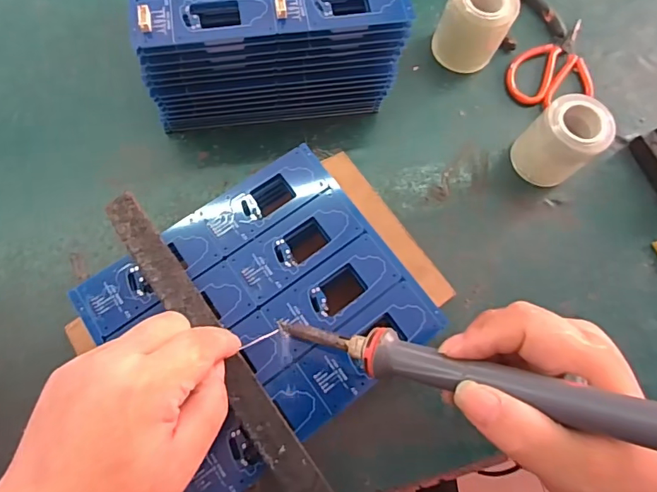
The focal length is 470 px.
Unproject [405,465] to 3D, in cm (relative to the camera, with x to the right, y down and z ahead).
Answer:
(5.2, 15.0, 34.4)

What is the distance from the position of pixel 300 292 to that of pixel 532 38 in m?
0.355

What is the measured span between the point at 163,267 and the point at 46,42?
0.277 meters

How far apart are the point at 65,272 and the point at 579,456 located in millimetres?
349

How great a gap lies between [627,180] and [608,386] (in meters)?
0.274

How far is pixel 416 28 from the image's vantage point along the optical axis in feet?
1.494

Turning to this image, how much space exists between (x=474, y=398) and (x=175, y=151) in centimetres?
30.4

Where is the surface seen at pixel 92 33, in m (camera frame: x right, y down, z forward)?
(-0.221, -0.198, 0.412)

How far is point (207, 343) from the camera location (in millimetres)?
241

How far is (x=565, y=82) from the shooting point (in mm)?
450

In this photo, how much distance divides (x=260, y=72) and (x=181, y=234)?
0.444 feet

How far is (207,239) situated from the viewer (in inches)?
12.64

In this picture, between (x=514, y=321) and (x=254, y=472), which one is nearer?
(x=514, y=321)

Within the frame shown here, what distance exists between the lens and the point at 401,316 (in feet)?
1.049

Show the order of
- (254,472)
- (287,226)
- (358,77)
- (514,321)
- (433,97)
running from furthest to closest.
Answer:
(433,97) → (358,77) → (287,226) → (254,472) → (514,321)

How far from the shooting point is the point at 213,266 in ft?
1.038

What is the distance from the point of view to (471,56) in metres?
0.424

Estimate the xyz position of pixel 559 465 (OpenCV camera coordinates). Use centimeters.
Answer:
(9.6, 9.1, 21.3)

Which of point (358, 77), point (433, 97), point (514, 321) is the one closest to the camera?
point (514, 321)

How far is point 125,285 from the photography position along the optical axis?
308 millimetres

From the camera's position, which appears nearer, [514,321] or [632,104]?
[514,321]

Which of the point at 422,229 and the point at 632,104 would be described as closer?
the point at 422,229

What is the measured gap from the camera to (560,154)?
0.371m
